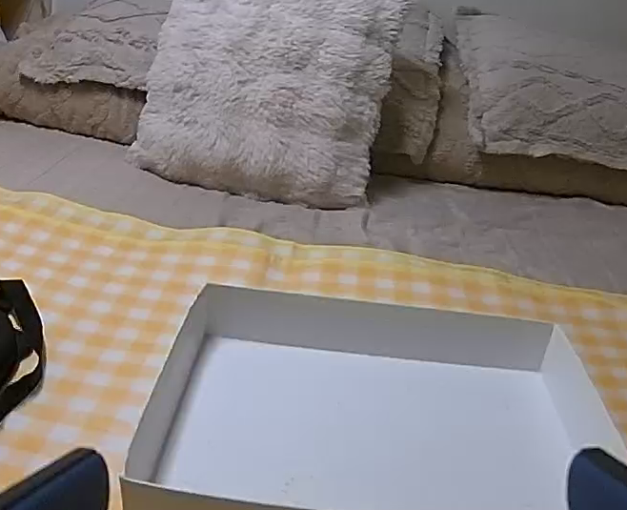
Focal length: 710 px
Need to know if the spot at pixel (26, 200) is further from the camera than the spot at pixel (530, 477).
Yes
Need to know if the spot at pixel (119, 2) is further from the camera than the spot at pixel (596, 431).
Yes
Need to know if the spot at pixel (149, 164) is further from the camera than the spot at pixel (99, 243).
Yes
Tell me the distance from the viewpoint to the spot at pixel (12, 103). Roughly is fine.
It's roughly 1102 mm from the lens.
